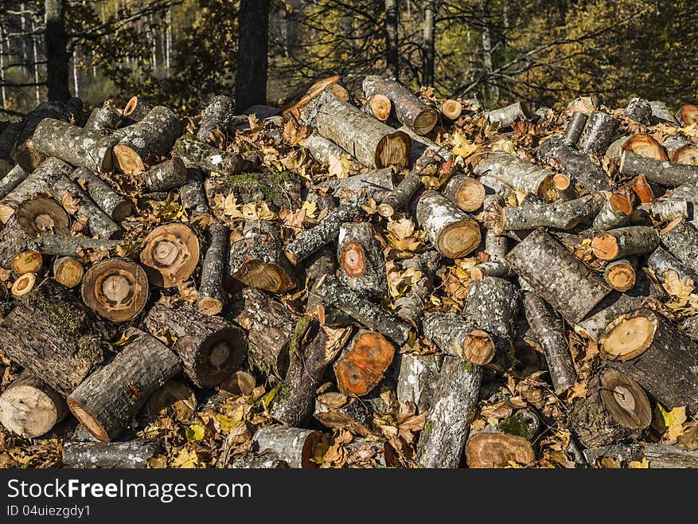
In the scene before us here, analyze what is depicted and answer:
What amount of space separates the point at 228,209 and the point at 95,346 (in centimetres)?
190

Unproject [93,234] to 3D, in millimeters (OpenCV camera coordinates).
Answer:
(-2568, -276, 5897)

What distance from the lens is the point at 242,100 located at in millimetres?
10592

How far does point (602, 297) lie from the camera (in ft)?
17.1

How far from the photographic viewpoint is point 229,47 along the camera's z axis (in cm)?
1454

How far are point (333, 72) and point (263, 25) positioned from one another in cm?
297

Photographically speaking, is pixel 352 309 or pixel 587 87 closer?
pixel 352 309

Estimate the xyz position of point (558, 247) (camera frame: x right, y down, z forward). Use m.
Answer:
(1.93, -0.14, 5.41)

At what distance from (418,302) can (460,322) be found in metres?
0.47

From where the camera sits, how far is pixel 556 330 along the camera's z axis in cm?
531

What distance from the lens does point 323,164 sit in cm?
708

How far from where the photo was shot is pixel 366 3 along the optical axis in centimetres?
1609

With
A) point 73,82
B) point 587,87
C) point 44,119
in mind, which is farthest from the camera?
point 73,82

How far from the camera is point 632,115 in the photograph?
7.60 m

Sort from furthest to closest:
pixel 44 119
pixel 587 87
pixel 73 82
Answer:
pixel 73 82 → pixel 587 87 → pixel 44 119

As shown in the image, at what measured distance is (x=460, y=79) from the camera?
2341 cm

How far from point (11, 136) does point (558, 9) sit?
833 inches

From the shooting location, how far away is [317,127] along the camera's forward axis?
7511mm

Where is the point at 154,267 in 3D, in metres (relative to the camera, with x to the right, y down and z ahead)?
(-1.81, 0.06, 5.46)

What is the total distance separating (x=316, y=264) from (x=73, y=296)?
7.27 feet

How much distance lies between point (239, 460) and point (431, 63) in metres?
10.6
